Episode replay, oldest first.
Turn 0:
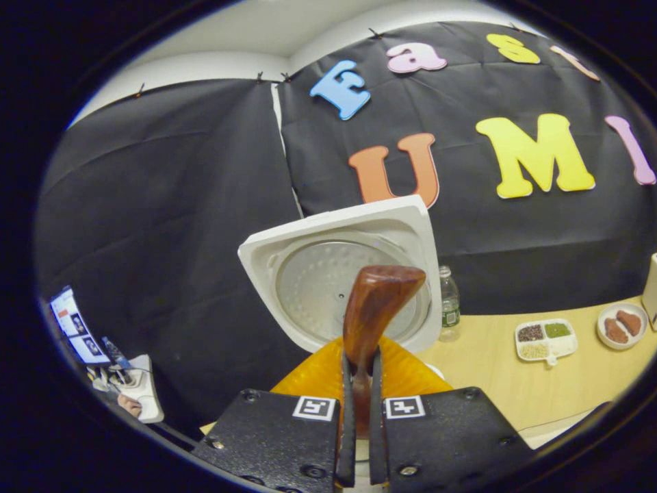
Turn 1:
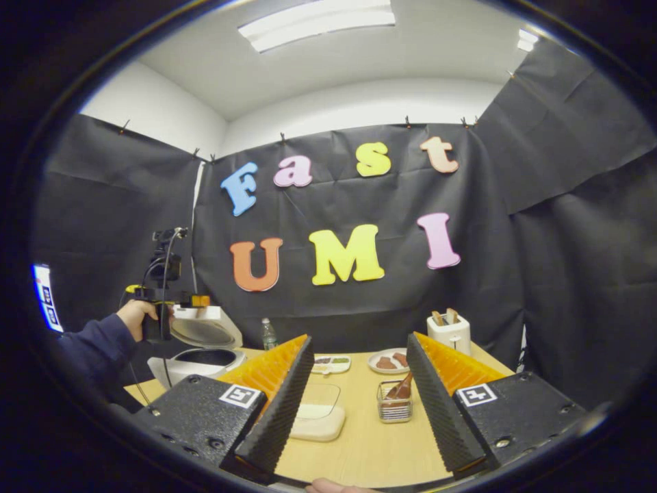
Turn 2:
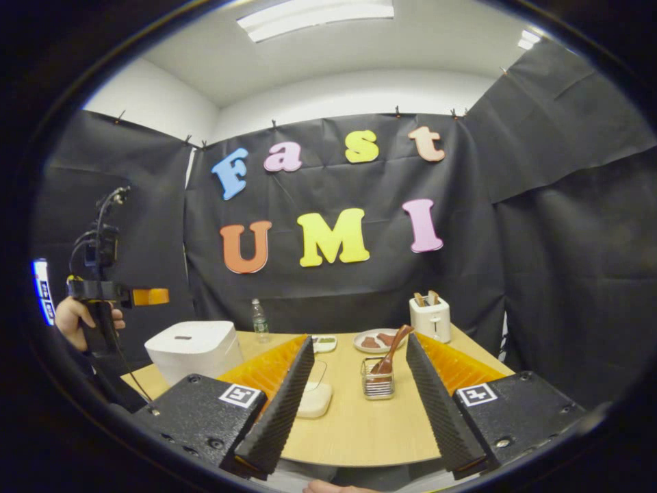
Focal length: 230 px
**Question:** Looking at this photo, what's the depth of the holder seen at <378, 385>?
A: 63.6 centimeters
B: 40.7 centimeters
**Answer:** B

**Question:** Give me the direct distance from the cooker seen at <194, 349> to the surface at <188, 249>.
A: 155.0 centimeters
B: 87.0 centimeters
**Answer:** B

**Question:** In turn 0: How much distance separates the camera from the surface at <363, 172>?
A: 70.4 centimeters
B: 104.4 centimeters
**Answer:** A

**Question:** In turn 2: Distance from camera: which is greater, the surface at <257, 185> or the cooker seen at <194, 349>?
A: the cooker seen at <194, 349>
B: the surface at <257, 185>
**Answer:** B

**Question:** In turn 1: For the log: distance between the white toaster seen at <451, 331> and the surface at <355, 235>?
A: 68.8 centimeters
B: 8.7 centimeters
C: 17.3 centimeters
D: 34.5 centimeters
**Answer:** A

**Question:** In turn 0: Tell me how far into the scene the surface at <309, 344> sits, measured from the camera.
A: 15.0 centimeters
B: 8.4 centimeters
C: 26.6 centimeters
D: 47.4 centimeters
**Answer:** C

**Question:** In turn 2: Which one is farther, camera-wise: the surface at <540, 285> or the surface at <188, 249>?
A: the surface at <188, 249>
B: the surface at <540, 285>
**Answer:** A

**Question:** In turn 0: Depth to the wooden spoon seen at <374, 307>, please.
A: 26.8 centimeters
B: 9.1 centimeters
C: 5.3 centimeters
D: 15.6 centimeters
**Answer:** B

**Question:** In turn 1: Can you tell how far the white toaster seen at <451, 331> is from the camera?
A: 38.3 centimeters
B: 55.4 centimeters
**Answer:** B

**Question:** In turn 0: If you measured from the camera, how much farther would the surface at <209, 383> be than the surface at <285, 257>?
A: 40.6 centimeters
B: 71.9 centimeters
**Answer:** A

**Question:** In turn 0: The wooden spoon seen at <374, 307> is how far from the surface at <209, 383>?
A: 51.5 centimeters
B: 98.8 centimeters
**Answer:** B

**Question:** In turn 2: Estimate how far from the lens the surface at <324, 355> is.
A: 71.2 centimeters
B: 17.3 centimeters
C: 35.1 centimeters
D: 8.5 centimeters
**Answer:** A

